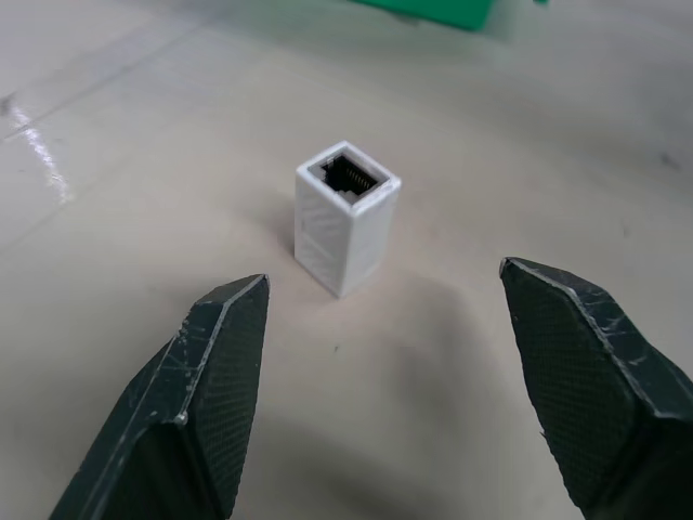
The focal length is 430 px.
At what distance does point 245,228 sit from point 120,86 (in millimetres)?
92

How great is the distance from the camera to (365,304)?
11.6cm

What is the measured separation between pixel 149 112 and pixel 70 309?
86 millimetres

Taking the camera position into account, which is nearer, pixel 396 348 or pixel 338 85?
pixel 396 348

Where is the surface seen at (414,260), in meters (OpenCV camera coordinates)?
(0.020, 0.000, 0.127)

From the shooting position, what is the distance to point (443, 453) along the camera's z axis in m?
0.092

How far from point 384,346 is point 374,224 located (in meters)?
0.031

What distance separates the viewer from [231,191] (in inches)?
5.38

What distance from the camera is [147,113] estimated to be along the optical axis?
15.8cm

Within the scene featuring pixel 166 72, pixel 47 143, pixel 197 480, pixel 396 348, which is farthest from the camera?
pixel 166 72

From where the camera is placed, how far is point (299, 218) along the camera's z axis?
10.7 cm

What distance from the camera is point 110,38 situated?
7.34 inches

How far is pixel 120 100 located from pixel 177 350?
136 mm

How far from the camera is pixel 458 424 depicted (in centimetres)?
9.6

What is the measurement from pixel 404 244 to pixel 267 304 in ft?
0.150

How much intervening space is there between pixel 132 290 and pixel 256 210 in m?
0.042

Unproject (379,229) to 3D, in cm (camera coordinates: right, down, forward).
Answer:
(0.8, -0.8, 10.5)

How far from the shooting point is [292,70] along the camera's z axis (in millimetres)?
183

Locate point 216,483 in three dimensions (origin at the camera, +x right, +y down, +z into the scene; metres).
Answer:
(-0.020, 0.033, 0.064)

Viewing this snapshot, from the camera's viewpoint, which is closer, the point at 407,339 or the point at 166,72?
the point at 407,339

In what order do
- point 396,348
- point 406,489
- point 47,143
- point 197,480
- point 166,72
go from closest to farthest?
point 197,480, point 406,489, point 396,348, point 47,143, point 166,72

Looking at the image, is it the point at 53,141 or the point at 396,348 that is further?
the point at 53,141

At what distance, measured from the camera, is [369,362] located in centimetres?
10.6
